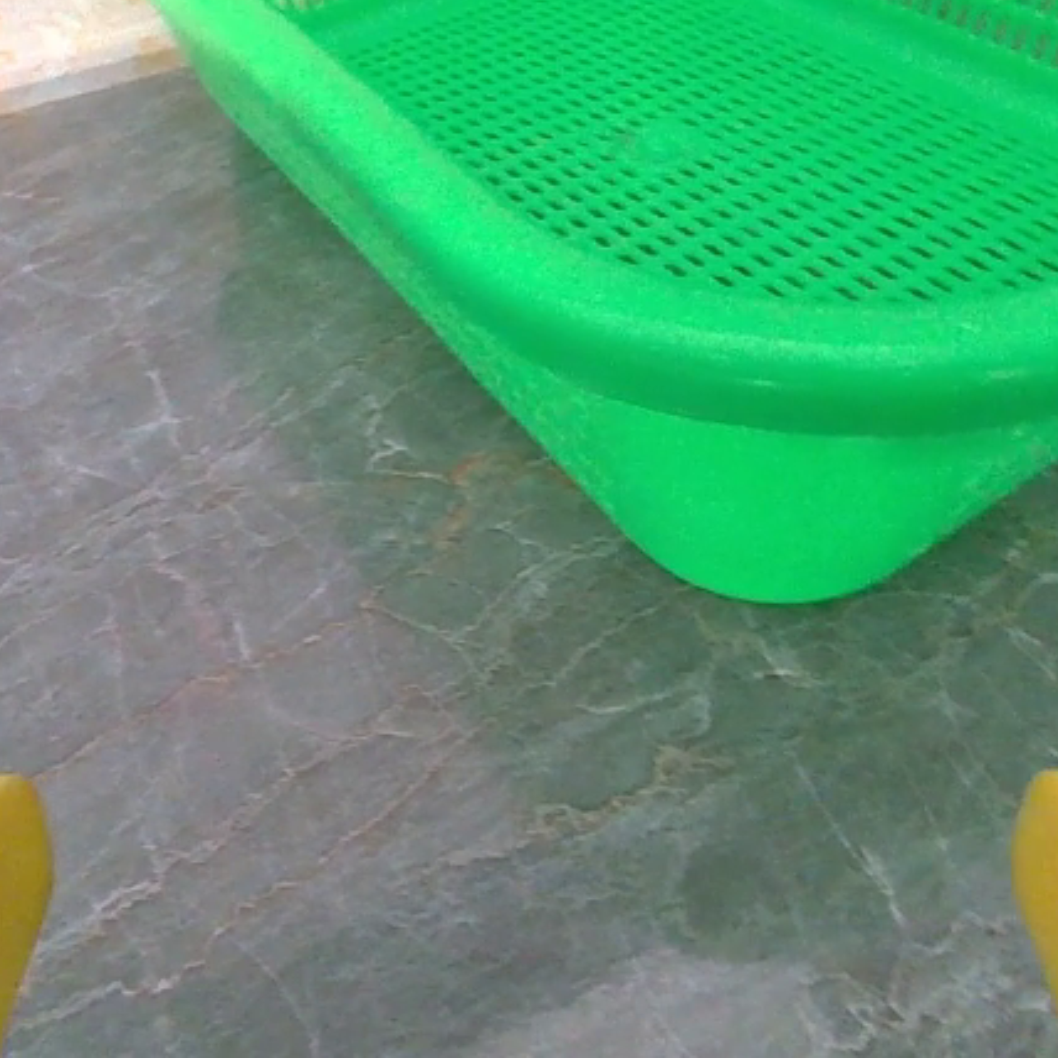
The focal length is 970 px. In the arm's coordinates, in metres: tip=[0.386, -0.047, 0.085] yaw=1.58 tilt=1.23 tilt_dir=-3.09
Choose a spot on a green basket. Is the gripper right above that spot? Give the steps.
Green basket: at (816, 194)
Where the gripper would land: (585, 1017)
Gap right in the picture: about 0.076 m
Gap up in the picture: about 0.207 m
Picture right, in the arm's axes = (cos(yaw), sin(yaw)) = (cos(1.58), sin(1.58)) = (-0.009, 1.000)
Picture up, in the arm's axes = (-sin(yaw), cos(yaw)) = (-1.000, -0.009)
Move = gap right * picture right + gap up * picture up = 0.076 * (-0.009, 1.000) + 0.207 * (-1.000, -0.009) = (-0.208, 0.074) m
New position = tip + move = (0.386, -0.047) + (-0.208, 0.074) = (0.178, 0.027) m
Length of the move = sqrt((-0.208)^2 + 0.074^2) = 0.221 m
Lined up (within 0.02 m)? 0.221 >= 0.02, so no
